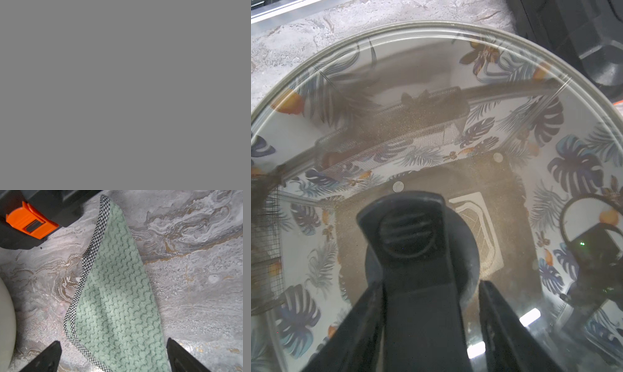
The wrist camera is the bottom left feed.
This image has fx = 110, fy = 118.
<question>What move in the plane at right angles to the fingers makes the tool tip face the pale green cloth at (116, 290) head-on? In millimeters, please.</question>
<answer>right: 0 mm / up: 14 mm</answer>
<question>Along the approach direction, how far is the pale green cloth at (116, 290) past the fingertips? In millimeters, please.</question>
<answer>68 mm</answer>
